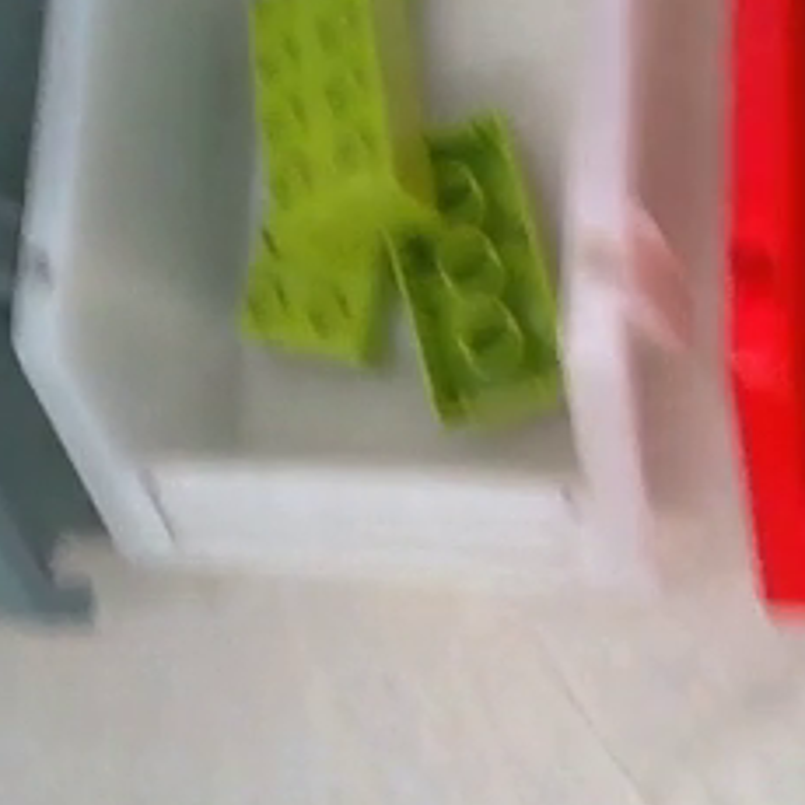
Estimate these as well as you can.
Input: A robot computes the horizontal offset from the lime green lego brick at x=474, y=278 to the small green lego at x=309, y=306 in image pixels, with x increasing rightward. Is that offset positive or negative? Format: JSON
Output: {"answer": "negative"}
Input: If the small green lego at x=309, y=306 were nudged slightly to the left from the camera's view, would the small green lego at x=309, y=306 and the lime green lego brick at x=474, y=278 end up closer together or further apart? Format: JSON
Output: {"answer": "further apart"}
